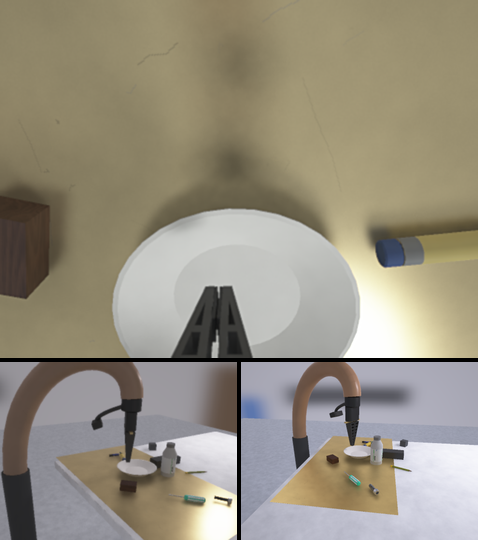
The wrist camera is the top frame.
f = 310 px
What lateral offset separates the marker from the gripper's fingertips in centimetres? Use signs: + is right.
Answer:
+11.8
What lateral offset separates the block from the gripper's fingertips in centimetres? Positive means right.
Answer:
-10.7
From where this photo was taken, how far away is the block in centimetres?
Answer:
16.7
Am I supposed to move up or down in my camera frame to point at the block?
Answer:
up
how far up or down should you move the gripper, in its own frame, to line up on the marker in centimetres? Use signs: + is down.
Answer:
-0.9
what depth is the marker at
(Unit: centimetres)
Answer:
17.6
